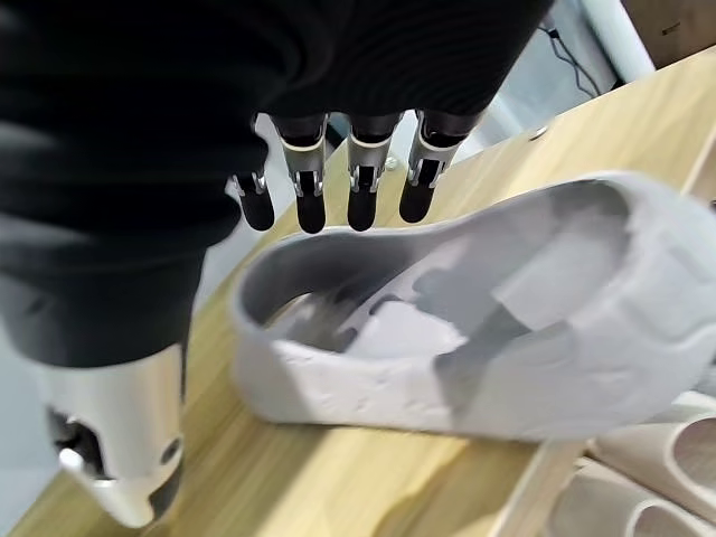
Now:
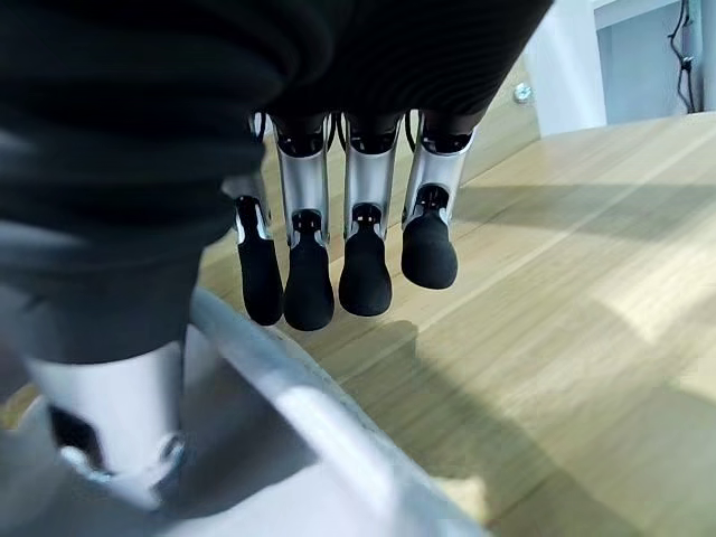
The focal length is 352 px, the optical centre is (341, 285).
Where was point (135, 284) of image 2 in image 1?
on the gripper
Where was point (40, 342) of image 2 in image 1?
on the gripper
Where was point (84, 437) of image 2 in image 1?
on the gripper
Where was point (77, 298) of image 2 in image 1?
on the gripper
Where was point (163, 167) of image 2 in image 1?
on the gripper
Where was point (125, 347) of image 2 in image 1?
on the gripper
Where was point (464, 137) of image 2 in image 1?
on the gripper
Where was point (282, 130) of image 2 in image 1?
on the gripper
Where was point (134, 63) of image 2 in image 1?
on the gripper
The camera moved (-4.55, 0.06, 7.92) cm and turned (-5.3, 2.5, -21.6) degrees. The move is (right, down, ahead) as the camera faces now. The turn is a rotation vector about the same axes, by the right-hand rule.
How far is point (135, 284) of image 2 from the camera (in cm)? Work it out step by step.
Match in image 1: it moves with the camera, so can't triangulate
Estimated depth ≈ 5.6 cm
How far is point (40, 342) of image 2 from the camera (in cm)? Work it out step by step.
Match in image 1: it moves with the camera, so can't triangulate
Estimated depth ≈ 5.5 cm
